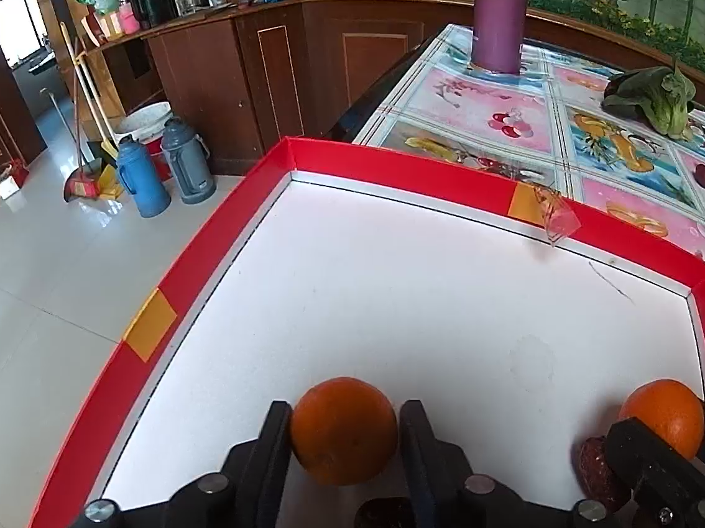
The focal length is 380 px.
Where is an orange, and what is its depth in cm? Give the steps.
Position in the image: (342, 427)
Edge pixels: (290, 433), (396, 429)
Apparent size = sqrt((396 - 290)**2 + (433 - 429)**2) = 106 px
Physical size ~ 3.0 cm
Distance = focal length * physical size / apparent size = 380 * 3.0 / 106 = 10.8 cm
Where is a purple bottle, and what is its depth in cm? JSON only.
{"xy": [508, 29], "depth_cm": 31.2}
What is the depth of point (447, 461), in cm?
8.8
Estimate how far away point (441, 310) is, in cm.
15.8
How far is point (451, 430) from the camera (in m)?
0.13
